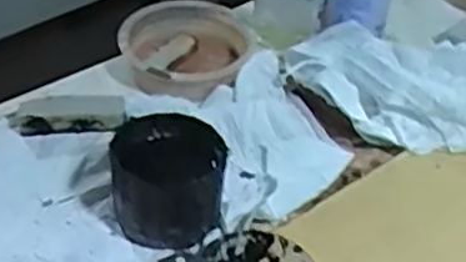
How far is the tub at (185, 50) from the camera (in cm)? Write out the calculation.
Edge pixels: (118, 47), (254, 47)
Actual size ≈ 13.2 cm
Apparent size = 254 - 118 = 136 px
Focal length ≈ 790 px
Distance from the camera = focal length × actual size / apparent size = 790 × 13.2 / 136 = 76.7 cm
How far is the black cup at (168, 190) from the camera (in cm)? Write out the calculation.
Edge pixels: (173, 112), (173, 251)
Actual size ≈ 10.6 cm
Apparent size = 251 - 112 = 139 px
Distance from the camera = focal length × actual size / apparent size = 790 × 10.6 / 139 = 60.2 cm
